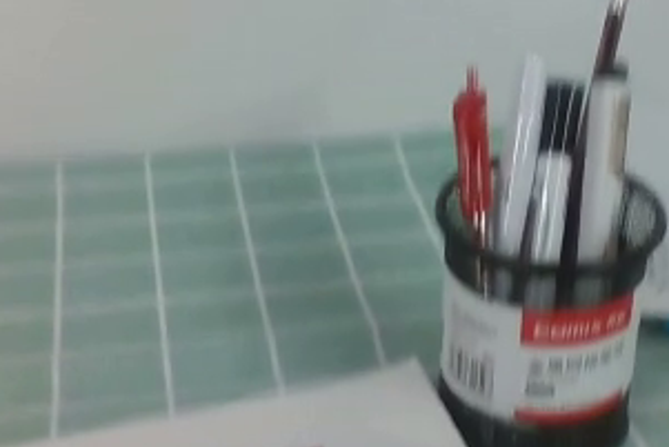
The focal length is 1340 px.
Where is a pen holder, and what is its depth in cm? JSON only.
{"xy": [541, 336], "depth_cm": 54.5}
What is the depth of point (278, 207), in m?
0.787
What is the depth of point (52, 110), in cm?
79.0
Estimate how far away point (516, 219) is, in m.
0.548
